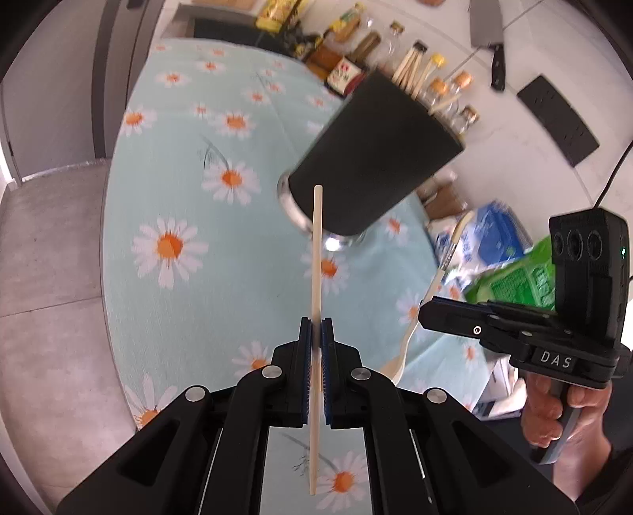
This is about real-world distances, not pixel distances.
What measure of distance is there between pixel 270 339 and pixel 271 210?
0.124 metres

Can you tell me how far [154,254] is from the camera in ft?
0.510

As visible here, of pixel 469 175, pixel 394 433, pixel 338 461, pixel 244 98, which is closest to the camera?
pixel 394 433

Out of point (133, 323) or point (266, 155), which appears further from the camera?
point (266, 155)

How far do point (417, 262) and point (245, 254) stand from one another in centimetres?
24.5

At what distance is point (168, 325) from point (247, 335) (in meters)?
0.059

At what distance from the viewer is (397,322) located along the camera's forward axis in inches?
10.20

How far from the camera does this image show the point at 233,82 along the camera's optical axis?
1.005 feet

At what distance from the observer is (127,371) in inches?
4.42

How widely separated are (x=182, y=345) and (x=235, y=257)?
0.083 m

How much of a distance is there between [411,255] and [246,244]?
233 millimetres

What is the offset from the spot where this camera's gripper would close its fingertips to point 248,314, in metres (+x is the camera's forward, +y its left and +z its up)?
(0.048, 0.053, -0.003)

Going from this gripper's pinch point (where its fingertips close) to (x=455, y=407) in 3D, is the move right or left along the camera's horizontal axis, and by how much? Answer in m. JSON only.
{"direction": "right", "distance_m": 0.042}

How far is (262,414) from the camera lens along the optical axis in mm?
60

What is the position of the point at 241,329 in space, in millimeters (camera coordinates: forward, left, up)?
(170, 57, -48)

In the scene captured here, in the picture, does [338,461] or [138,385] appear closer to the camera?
[138,385]

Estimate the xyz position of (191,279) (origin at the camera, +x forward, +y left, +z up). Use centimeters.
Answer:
(16.5, 9.4, -1.1)

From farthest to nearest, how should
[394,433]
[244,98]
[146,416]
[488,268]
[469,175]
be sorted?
[469,175] > [488,268] > [244,98] > [146,416] > [394,433]

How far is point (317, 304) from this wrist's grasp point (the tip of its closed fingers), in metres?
0.013

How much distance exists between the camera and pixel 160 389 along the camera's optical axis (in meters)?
0.120

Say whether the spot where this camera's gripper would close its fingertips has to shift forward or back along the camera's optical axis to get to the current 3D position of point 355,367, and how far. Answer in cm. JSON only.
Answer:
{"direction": "back", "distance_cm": 4.5}

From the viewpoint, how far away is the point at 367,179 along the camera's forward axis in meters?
0.186

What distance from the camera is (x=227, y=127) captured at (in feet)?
0.826

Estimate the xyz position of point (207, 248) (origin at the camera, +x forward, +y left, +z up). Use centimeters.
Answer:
(18.2, 8.9, 1.3)

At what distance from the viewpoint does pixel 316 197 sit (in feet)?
0.472

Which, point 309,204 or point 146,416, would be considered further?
point 309,204

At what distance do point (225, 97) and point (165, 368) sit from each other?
35.0cm
